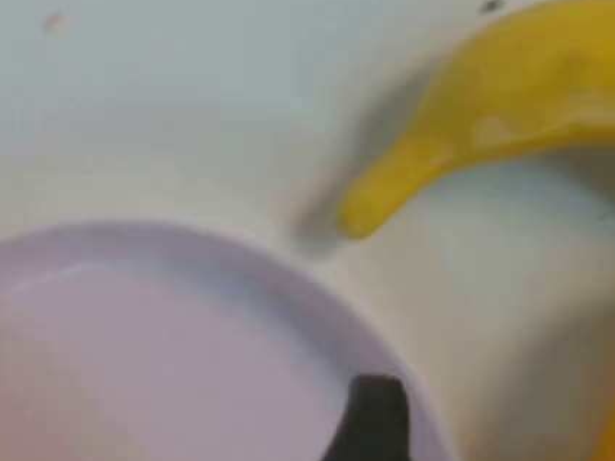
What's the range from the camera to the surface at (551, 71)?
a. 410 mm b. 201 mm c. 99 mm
b.
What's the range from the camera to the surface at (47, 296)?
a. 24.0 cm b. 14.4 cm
a.
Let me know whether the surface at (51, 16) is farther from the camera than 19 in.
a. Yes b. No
b.
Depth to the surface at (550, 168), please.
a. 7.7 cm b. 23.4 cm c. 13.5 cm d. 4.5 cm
b.
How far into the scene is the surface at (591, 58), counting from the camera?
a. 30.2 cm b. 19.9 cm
b.
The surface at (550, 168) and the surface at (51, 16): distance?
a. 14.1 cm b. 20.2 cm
a.
